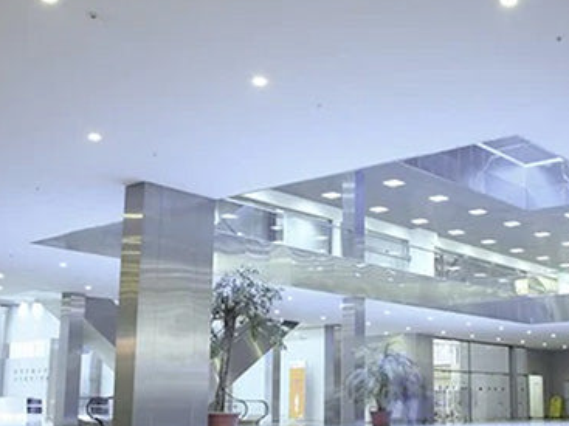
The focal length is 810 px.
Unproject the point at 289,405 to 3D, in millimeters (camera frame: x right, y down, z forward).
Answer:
(264, 9046, 38354)

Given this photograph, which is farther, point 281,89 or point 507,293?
point 507,293

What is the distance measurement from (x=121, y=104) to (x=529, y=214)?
49.4ft

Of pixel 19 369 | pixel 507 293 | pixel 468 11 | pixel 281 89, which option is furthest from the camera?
pixel 19 369

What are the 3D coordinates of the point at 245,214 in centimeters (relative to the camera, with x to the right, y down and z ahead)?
(-94, 4, 2067)

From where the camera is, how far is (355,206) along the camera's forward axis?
2255 centimetres

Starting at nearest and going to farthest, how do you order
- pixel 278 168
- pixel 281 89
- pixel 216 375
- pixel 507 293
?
pixel 281 89 → pixel 278 168 → pixel 216 375 → pixel 507 293

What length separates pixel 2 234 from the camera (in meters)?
20.7

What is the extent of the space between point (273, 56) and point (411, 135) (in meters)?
3.19

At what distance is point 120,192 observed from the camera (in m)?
16.0

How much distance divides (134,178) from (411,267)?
14.1 m

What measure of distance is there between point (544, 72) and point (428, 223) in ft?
55.1

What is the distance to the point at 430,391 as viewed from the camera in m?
37.5

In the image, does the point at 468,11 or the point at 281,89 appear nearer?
the point at 468,11

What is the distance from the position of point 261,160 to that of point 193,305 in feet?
11.3

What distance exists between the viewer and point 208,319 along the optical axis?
51.2 feet

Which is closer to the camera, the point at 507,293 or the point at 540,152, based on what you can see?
the point at 540,152

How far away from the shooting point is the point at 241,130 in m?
12.1

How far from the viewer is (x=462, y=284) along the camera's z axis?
2923cm

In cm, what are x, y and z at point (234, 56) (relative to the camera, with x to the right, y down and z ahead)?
(-56, -182, 960)

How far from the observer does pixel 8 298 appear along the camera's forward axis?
3334 centimetres

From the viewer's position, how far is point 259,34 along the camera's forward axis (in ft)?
29.5

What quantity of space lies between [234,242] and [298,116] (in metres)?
10.3
